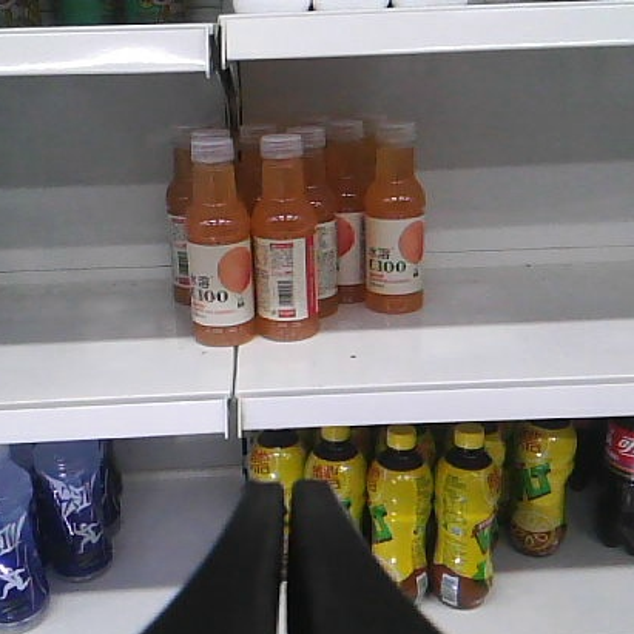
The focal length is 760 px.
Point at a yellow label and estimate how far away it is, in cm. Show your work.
Position in the image: (400, 494)
Edges: (372, 521), (426, 521)
Span in pixels = 426 - 372 = 54 px
Actual span ~ 5.6 cm
Distance from the camera = focal length * actual span / span in pixels = 760 * 5.6 / 54 = 78.8 cm
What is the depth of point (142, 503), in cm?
103.1
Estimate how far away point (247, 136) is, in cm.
78.7
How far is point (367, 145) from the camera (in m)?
0.818
